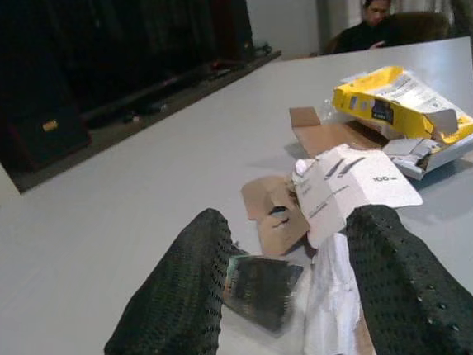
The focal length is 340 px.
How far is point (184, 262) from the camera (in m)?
0.071
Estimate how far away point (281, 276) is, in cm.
23.0
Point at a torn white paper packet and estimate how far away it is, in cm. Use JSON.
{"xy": [332, 300], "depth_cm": 22.5}
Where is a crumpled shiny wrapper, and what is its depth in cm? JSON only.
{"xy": [259, 289], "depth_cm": 23.4}
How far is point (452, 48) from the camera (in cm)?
87.2
